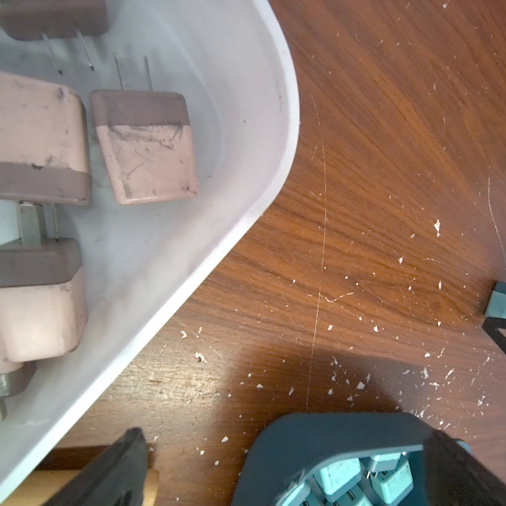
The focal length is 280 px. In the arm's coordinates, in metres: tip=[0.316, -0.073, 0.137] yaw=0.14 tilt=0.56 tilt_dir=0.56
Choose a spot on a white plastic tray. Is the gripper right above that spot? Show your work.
White plastic tray: pixel (215, 46)
Going straight down, the gripper lands at: (197, 308)
Offset right in the picture ≈ 0.014 m
Offset up in the picture ≈ 0.138 m
Picture right, in the arm's axes = (cos(yaw), sin(yaw)) = (cos(0.14), sin(0.14)) = (0.990, 0.140)
Picture up, in the arm's axes = (-sin(yaw), cos(yaw)) = (-0.140, 0.990)
Move = offset right × picture right + offset up × picture up = 0.014 × (0.990, 0.140) + 0.138 × (-0.140, 0.990) = (-0.005, 0.139) m
Target = tip + move = (0.316, -0.073) + (-0.005, 0.139) = (0.311, 0.066) m
Distance to move = √((-0.005)² + 0.139²) = 0.139 m
Lined up (within 0.02 m)? 0.139 ≥ 0.02, so no
